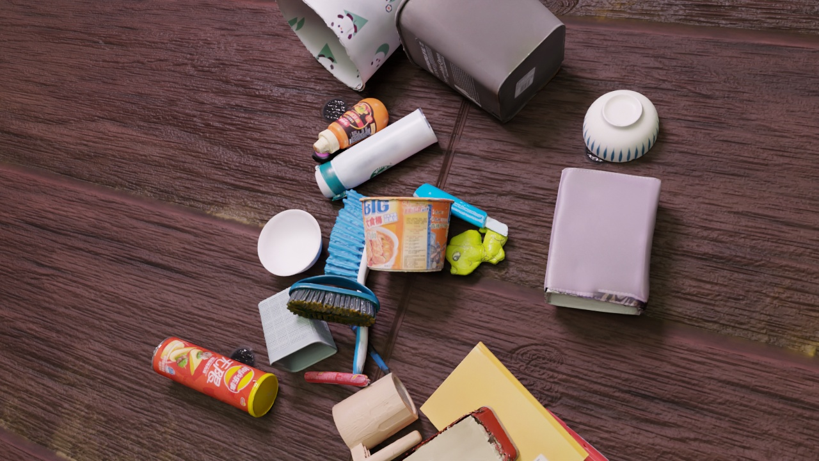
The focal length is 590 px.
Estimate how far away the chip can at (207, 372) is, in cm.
98.8
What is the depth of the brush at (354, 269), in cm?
97.4
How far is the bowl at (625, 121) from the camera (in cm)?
93.0
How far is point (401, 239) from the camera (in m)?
0.873
